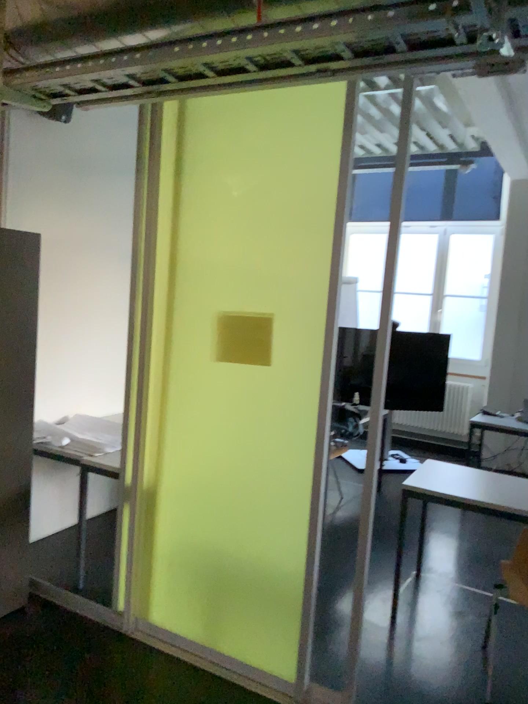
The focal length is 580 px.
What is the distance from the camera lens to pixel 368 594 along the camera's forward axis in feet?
11.0

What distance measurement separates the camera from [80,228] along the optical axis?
386 centimetres

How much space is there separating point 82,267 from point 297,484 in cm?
232

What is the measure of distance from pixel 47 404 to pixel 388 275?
8.02ft

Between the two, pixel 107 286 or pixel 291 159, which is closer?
pixel 291 159

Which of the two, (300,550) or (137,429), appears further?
(137,429)

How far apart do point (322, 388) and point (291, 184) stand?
0.83 metres

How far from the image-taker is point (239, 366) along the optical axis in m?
2.51

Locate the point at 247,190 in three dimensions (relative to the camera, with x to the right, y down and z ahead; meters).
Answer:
(-0.07, -0.65, 2.46)

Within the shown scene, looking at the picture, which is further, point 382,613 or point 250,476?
point 382,613

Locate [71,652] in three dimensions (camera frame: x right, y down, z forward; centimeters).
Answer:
(-87, 139, 264)

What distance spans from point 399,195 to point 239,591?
70.4 inches

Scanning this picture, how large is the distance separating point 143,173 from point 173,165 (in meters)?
0.15

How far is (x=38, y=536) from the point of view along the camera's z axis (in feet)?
12.7

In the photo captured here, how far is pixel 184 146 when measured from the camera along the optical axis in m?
2.61

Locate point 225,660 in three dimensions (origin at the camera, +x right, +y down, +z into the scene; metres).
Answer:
(-0.17, 1.40, 2.59)

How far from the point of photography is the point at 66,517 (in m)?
3.94

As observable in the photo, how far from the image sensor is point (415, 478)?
126 inches

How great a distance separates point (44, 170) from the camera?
3.50 meters

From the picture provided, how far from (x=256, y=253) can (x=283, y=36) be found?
39.3 inches

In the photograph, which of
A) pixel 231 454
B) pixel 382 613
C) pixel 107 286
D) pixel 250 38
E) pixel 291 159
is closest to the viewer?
pixel 250 38

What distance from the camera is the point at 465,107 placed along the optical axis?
153 inches

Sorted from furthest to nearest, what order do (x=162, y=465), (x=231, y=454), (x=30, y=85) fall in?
(x=162, y=465), (x=231, y=454), (x=30, y=85)
